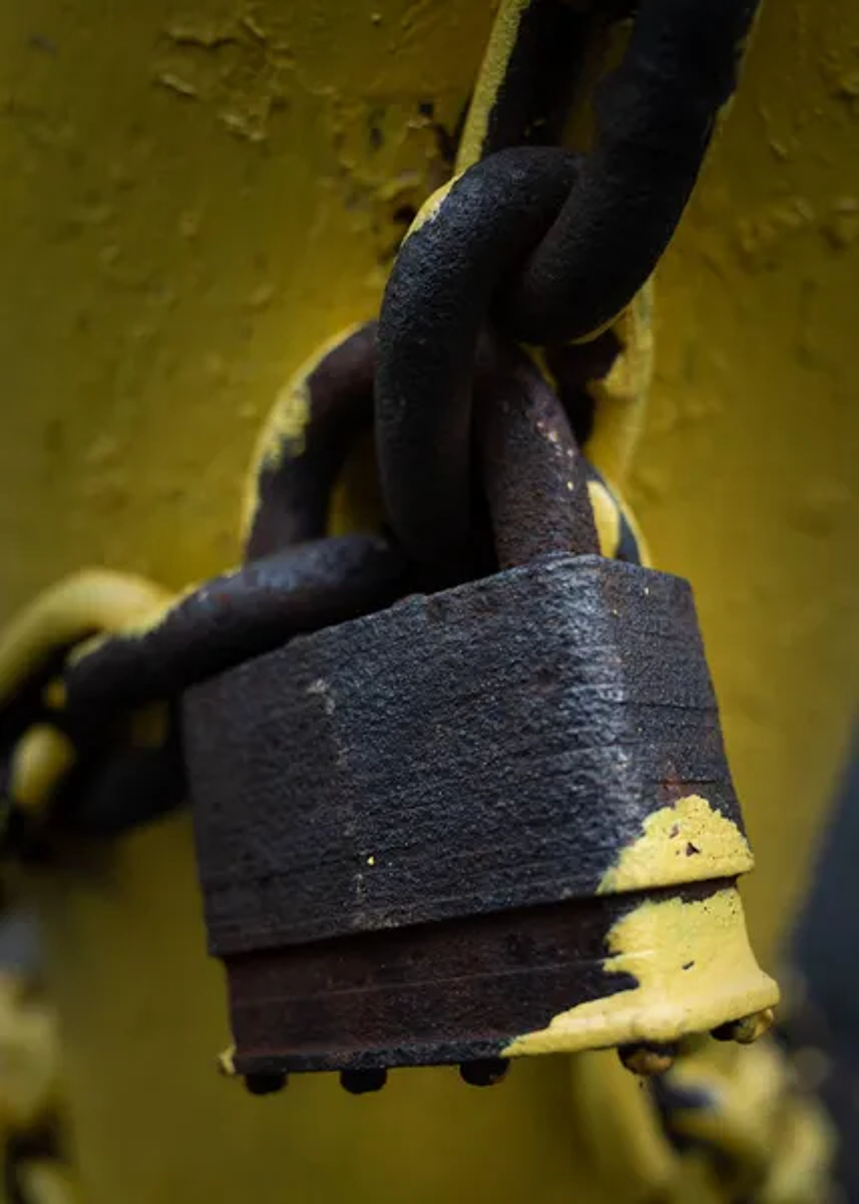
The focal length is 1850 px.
Give me the longest visible dimension of the padlock base @ (502, 984). Answer in cm. No need to be exact.
4cm
i need the depth for the padlock base @ (502, 984)
Answer in cm. No need to be exact.
15cm
What's the z-distance of the padlock @ (480, 809) from the camera in cm? No need to be exact.
15cm
